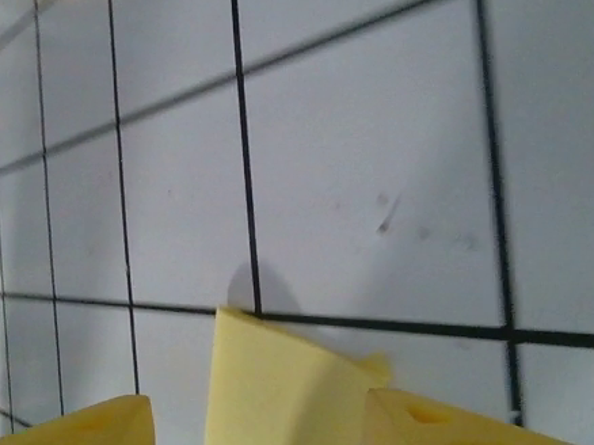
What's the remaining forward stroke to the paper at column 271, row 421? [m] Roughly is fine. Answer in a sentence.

The forward distance from the fingertips along the tool axis to the paper at column 271, row 421 is 0.09 meters.

